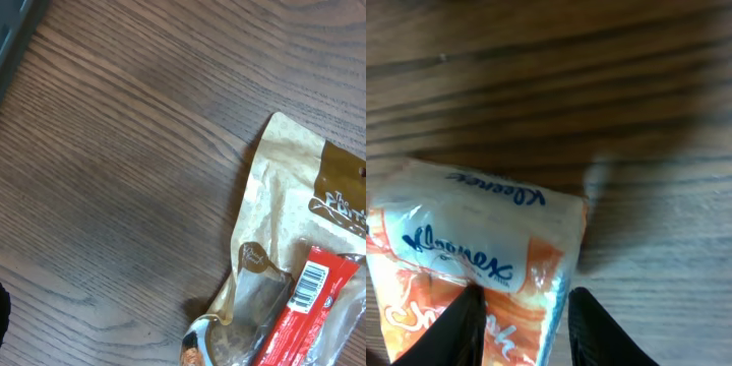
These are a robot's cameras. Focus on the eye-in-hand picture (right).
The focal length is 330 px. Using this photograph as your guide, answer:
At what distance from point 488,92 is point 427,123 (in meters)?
0.020

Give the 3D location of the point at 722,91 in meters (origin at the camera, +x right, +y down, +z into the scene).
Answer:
(0.036, -0.019, 0.070)

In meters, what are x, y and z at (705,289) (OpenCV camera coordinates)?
(0.045, 0.031, 0.099)

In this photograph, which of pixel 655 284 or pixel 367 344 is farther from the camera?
pixel 367 344

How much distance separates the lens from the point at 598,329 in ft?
0.221

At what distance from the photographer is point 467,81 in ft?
0.256

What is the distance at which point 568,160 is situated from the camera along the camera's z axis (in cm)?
8.4

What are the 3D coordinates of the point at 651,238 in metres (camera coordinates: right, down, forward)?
(0.028, 0.015, 0.092)

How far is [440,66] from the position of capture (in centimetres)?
7.7

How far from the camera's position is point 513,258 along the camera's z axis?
0.256ft

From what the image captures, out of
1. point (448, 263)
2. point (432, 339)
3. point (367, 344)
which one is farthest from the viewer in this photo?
point (367, 344)

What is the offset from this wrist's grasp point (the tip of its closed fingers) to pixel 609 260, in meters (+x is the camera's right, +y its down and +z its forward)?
(0.024, -0.011, 0.005)

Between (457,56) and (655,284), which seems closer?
(457,56)

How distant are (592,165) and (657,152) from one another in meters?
0.016

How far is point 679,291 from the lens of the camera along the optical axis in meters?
0.101

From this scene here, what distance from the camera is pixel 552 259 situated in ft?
0.253

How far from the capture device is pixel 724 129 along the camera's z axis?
0.074 m

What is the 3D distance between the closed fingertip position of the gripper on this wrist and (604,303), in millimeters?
28

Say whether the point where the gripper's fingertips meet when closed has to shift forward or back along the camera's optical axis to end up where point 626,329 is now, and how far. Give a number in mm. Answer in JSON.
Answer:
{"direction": "forward", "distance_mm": 19}

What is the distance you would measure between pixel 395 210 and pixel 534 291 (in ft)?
0.136

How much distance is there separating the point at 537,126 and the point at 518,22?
0.077ft

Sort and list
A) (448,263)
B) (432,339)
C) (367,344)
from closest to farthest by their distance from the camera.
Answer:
(432,339) → (448,263) → (367,344)

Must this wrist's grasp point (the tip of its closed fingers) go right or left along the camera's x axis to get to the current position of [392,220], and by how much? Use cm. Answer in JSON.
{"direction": "left", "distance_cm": 3.5}

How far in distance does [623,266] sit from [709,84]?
2.19 inches

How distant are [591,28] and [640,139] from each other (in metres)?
0.027

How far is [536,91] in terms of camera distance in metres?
0.076

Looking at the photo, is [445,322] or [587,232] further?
[587,232]
